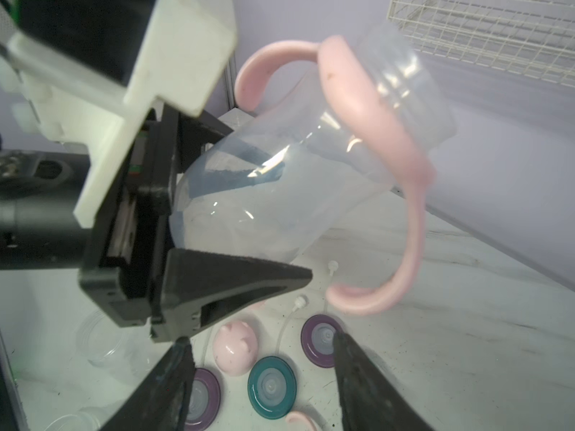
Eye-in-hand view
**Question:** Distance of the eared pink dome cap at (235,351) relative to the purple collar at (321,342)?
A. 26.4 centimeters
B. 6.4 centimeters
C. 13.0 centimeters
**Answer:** C.

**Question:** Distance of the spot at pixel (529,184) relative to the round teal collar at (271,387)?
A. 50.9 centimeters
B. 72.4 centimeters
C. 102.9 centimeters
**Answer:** A.

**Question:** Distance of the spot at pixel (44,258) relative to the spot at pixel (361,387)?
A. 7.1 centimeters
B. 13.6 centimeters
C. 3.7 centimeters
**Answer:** B.

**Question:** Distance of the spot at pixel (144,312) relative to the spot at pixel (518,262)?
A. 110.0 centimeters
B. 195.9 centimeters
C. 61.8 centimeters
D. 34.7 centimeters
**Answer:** C.

